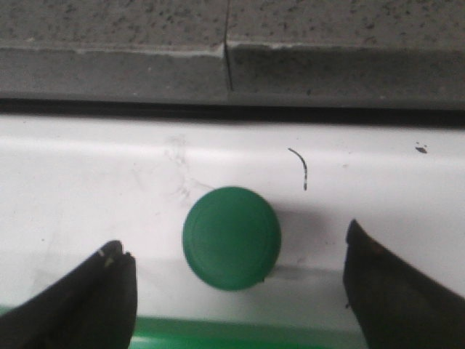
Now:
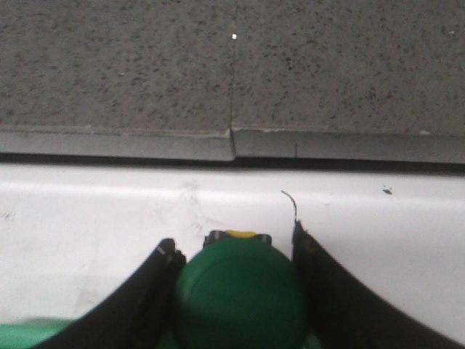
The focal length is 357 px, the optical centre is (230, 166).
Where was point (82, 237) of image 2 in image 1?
[43, 202]
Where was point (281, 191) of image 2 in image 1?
[289, 149]
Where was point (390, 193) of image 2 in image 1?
[425, 151]
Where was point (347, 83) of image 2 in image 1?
out of view
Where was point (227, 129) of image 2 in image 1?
[221, 44]
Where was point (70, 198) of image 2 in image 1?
[29, 155]
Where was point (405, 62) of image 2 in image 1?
out of view
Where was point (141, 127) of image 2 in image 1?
[101, 40]
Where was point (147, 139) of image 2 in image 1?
[111, 61]
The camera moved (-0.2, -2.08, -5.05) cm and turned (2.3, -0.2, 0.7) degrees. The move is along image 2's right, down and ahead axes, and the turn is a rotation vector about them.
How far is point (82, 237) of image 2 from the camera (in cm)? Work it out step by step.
Same point in image 1: (43, 202)
Lens distortion: small
Corrected for the turn = (43, 202) rotated by (-2.3, 0.2, -0.7) degrees = (44, 219)
Shift in x = 44 − 82 = -38 px
Pixels from centre = 44 − 230 = -186 px
Depth = (focal length × move right − pixels from centre × move ahead) ÷ shift = (357 × (-0.2) − (-186) × (-5.05)) ÷ (-38) = (-71.4 − 939.3) ÷ (-38) = -1010.7 ÷ (-38) = 26.6 cm
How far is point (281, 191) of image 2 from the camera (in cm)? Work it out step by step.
Same point in image 1: (289, 149)
Lens distortion: small
Corrected for the turn = (289, 149) rotated by (-2.3, 0.2, -0.7) degrees = (290, 163)
Shift in y = 163 − 191 = -28 px
Pixels from centre = 163 − 166 = -3 px
Depth = (focal length × move down − pixels from centre × move ahead) ÷ shift = (357 × (-2.08) − (-3) × (-5.05)) ÷ (-28) = (-742.56 − 15.15) ÷ (-28) = -757.71 ÷ (-28) = 27.1 cm
